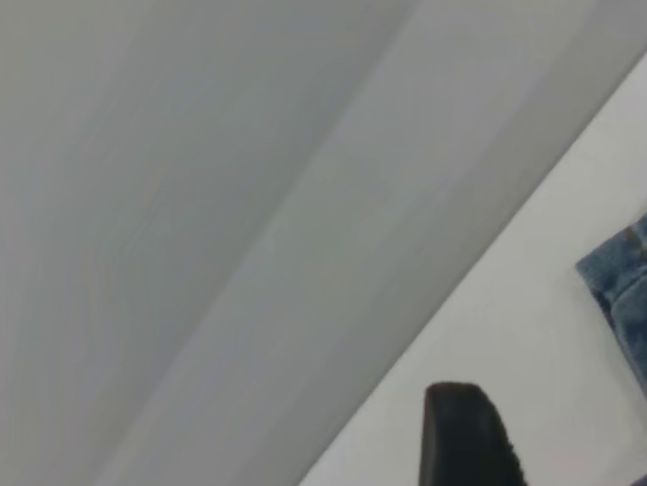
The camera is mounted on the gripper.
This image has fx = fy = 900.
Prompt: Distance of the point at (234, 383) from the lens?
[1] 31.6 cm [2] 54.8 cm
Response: [1] 31.6 cm

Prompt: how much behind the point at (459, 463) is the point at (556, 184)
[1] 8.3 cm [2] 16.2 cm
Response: [2] 16.2 cm

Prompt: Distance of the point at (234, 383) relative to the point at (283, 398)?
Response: 2.2 cm

